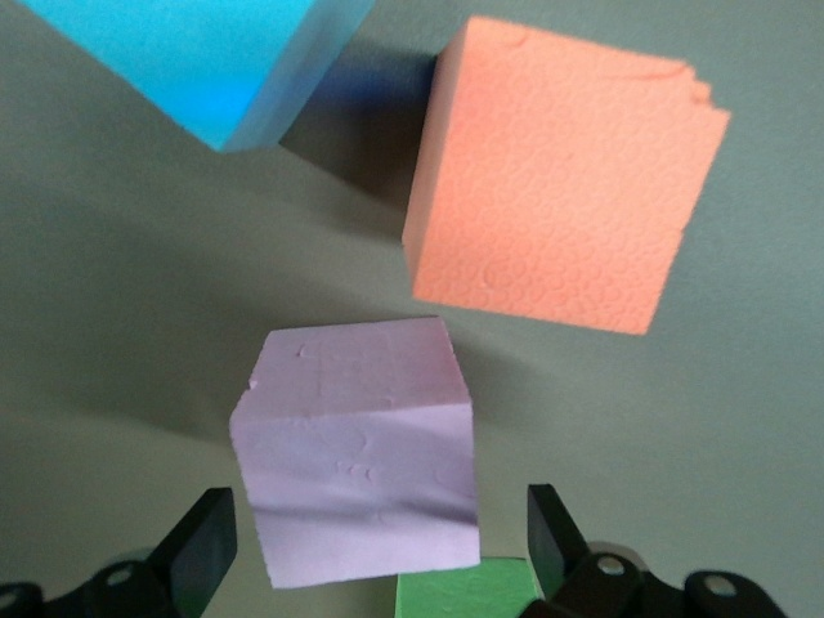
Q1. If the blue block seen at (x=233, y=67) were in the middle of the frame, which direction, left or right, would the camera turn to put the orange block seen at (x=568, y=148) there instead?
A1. right

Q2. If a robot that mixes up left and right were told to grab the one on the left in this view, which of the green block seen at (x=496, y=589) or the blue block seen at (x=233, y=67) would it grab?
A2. the green block

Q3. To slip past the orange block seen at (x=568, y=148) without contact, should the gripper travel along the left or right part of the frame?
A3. left

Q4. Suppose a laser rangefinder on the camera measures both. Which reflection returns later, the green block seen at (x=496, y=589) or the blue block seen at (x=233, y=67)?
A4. the green block

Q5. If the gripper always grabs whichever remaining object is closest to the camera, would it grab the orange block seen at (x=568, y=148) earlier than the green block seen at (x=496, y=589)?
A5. yes

